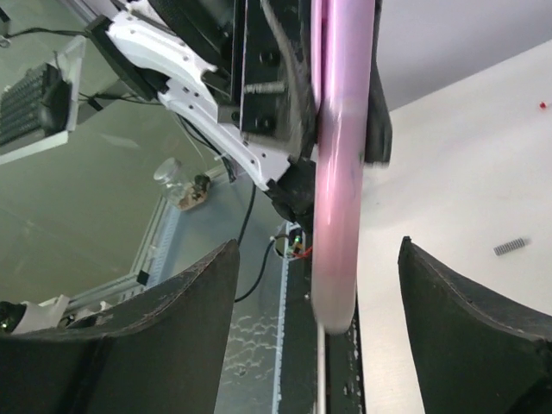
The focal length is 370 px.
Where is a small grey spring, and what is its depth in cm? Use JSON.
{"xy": [514, 245], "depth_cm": 46.3}
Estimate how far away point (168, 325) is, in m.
0.079
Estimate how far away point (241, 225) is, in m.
0.783
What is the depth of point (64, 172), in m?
1.363
